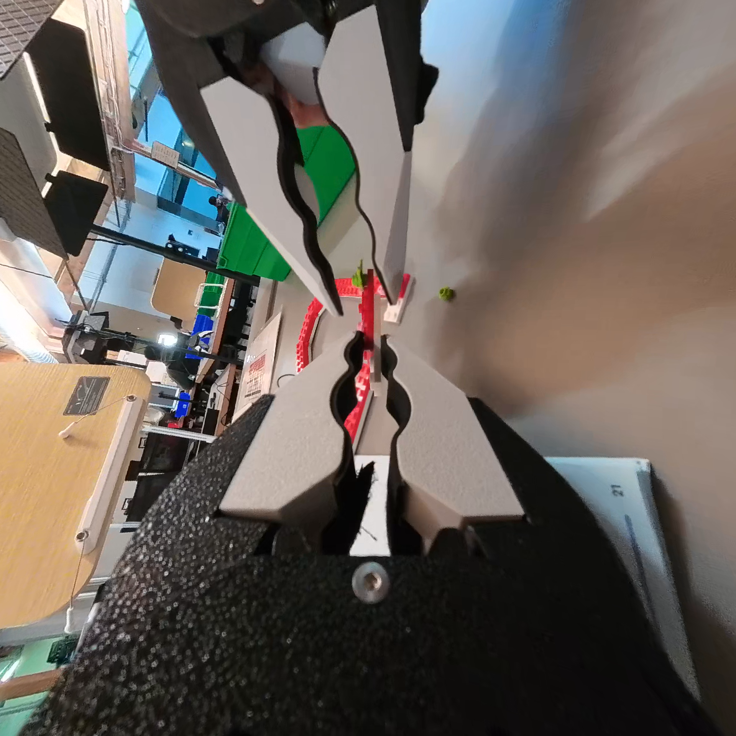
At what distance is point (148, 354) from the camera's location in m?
3.497

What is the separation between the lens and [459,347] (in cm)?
15.8

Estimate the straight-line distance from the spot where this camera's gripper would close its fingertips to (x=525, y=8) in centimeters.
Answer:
20.7

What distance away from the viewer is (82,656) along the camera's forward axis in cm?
4.5

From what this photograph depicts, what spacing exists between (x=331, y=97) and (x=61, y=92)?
68.2 cm

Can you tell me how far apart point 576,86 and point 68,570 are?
608mm

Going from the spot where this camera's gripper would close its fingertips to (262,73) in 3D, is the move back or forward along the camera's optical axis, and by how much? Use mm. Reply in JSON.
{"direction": "back", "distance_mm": 25}

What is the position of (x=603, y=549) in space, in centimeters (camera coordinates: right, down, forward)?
(4.4, 3.4, 5.8)

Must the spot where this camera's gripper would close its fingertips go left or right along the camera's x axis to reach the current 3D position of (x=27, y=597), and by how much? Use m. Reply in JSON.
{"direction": "left", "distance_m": 0.374}

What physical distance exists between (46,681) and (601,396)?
24.355 feet

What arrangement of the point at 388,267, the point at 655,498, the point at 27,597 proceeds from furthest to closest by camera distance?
the point at 27,597 > the point at 388,267 > the point at 655,498

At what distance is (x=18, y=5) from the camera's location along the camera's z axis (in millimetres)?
360

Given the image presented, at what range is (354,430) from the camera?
0.696ft

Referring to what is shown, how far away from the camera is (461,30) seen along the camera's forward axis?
0.226 meters

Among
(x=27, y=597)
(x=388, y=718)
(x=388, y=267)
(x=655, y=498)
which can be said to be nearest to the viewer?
(x=388, y=718)

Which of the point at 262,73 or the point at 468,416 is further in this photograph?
the point at 262,73

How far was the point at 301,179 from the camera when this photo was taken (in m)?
0.157

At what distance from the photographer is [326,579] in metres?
0.050

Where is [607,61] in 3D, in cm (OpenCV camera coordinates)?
(9.7, -12.4, 12.5)

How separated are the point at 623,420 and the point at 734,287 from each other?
4.4 centimetres

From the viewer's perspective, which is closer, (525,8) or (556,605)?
(556,605)

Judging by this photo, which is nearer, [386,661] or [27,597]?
[386,661]

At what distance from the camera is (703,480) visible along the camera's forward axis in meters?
0.078

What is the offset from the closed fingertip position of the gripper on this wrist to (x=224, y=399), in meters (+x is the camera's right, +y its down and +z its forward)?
(-0.753, 0.179, 1.468)

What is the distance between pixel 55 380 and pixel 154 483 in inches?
97.63

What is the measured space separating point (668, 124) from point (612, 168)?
16 millimetres

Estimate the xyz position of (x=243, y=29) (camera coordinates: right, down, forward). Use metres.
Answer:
(-0.042, -0.115, 0.105)
